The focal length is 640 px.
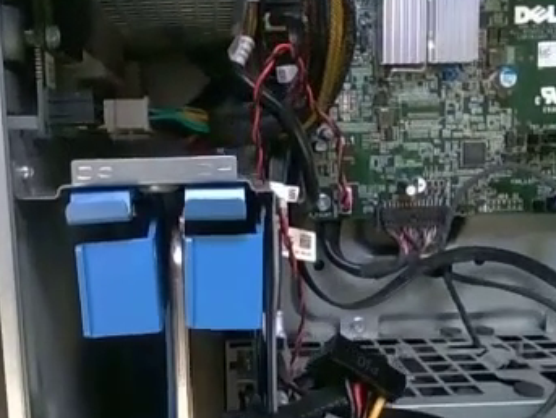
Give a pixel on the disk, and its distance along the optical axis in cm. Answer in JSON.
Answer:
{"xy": [224, 285], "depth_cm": 17.4}

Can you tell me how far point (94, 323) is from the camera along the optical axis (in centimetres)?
17.0

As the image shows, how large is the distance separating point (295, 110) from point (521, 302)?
0.525 ft

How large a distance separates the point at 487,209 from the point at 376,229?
0.176 feet

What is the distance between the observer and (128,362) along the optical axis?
1.023ft

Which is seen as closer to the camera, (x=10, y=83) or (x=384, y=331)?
(x=10, y=83)

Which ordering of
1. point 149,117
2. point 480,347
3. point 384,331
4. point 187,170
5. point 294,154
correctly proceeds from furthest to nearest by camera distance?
point 384,331, point 480,347, point 294,154, point 149,117, point 187,170

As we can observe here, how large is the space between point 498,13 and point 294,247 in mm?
148

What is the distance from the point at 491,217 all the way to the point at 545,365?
0.078m

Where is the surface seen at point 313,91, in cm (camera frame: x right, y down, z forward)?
(1.3, -4.5, 25.3)

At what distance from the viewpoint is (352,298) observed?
0.329m

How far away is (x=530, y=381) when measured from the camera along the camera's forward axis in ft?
0.876

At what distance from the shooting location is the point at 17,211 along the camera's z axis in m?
0.159

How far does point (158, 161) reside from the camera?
0.169 meters

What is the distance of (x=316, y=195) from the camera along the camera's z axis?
11.93 inches

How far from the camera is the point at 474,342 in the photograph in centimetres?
31.5

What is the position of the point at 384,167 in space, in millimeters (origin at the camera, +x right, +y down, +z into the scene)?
(50, -19, 314)

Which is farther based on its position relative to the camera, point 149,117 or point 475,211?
point 475,211
